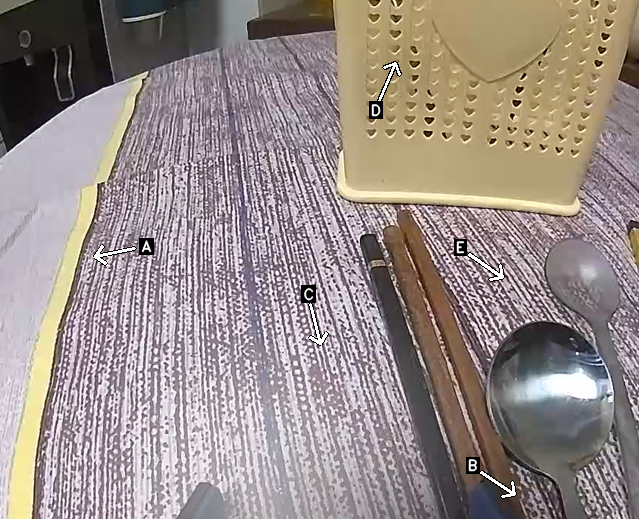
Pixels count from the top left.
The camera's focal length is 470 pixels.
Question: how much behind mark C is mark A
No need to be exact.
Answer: 2 in.

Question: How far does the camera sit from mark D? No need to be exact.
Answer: 8 in.

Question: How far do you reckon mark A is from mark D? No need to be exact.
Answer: 6 in.

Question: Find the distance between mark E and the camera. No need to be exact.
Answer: 7 in.

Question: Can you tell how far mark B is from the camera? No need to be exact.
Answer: 4 in.

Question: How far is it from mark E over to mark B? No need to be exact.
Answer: 4 in.

